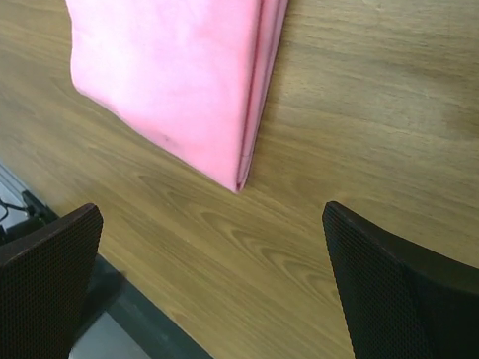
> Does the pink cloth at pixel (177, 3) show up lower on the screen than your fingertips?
no
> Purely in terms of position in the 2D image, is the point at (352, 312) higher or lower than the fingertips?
lower
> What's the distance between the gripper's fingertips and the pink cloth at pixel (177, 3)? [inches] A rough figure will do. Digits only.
6
